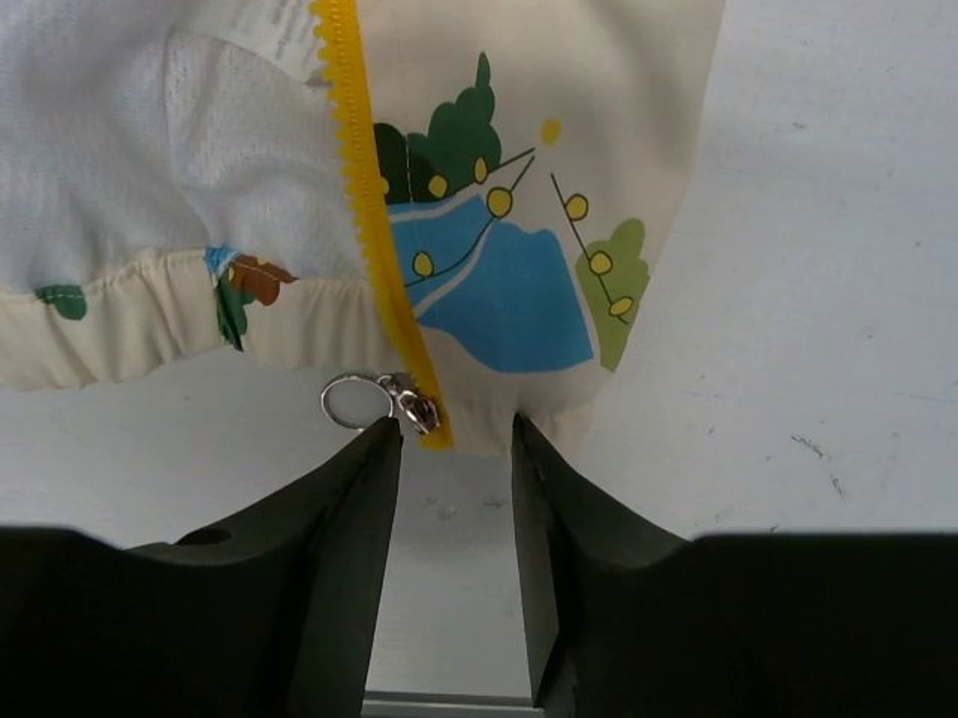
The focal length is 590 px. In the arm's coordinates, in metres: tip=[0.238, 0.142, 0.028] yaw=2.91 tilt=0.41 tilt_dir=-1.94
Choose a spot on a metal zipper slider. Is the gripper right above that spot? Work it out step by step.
Metal zipper slider: pixel (407, 403)
Going straight down, the gripper lands at: (454, 424)
Gap right in the picture ~ -0.013 m
Gap up in the picture ~ 0.000 m
Picture right, in the arm's axes = (cos(yaw), sin(yaw)) = (cos(2.91), sin(2.91)) = (-0.973, 0.230)
Picture up, in the arm's axes = (-sin(yaw), cos(yaw)) = (-0.230, -0.973)
Move = gap right * picture right + gap up * picture up = -0.013 * (-0.973, 0.230) + 0.000 * (-0.230, -0.973) = (0.013, -0.003) m
New position = tip + move = (0.238, 0.142) + (0.013, -0.003) = (0.251, 0.139) m
Distance to move = sqrt(0.013**2 + (-0.003)**2) = 0.013 m
Lined up (within 0.02 m)? 0.013 < 0.02, so yes
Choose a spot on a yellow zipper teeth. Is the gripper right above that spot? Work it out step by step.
Yellow zipper teeth: pixel (345, 63)
Going straight down, the gripper lands at: (454, 424)
Gap right in the picture ~ -0.019 m
Gap up in the picture ~ 0.083 m
Picture right, in the arm's axes = (cos(yaw), sin(yaw)) = (cos(2.91), sin(2.91)) = (-0.973, 0.230)
Picture up, in the arm's axes = (-sin(yaw), cos(yaw)) = (-0.230, -0.973)
Move = gap right * picture right + gap up * picture up = -0.019 * (-0.973, 0.230) + 0.083 * (-0.230, -0.973) = (-0.001, -0.085) m
New position = tip + move = (0.238, 0.142) + (-0.001, -0.085) = (0.237, 0.057) m
Distance to move = sqrt((-0.001)**2 + (-0.085)**2) = 0.085 m
Lined up (within 0.02 m)? 0.085 >= 0.02, so no
